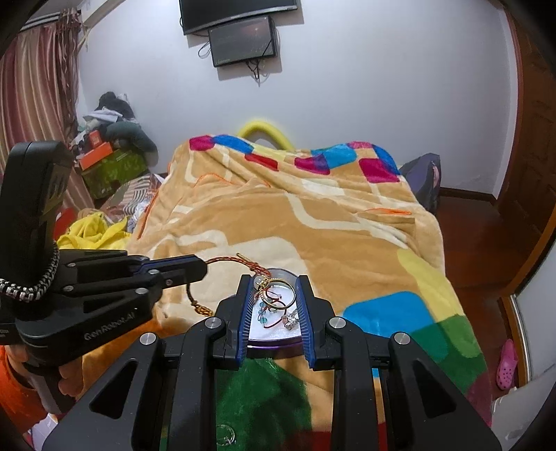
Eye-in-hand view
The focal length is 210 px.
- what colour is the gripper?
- The gripper is black.
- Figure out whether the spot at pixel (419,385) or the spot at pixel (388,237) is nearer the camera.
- Between the spot at pixel (419,385) and the spot at pixel (388,237), the nearer to the camera turns out to be the spot at pixel (419,385).
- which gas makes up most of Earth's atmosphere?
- Nitrogen
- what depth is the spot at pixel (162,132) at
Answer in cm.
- From the lens, the spot at pixel (162,132) is about 140.8 cm away.
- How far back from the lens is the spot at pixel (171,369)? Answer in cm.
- The camera sees the spot at pixel (171,369) at a depth of 6.1 cm.
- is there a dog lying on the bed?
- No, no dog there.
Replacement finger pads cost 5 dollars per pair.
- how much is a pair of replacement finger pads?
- 5 dollars
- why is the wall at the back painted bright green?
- It isn't green, it's a pale grey-white.
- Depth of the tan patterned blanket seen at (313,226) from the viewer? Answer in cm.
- Looking through the camera, the tan patterned blanket seen at (313,226) is about 31.8 cm away.
